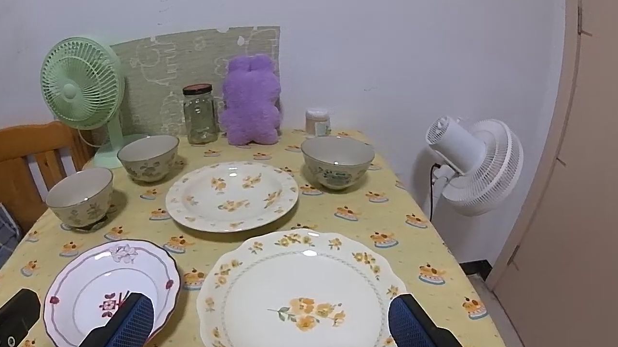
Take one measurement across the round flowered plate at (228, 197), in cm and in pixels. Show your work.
Physical size ~ 20.2 cm
Edges: (166, 203), (298, 190)
Apparent size = sqrt((298 - 166)**2 + (203 - 190)**2) = 133 px
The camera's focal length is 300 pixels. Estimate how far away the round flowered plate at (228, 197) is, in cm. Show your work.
Depth = focal length * physical size / apparent size = 300 * 20.2 / 133 = 45.6 cm
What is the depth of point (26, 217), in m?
0.858
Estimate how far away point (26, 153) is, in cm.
71.6
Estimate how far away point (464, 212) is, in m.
0.673
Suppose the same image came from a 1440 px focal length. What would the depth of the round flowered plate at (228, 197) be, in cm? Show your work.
Depth = focal length * physical size / apparent size = 1440 * 20.2 / 133 = 218.7 cm
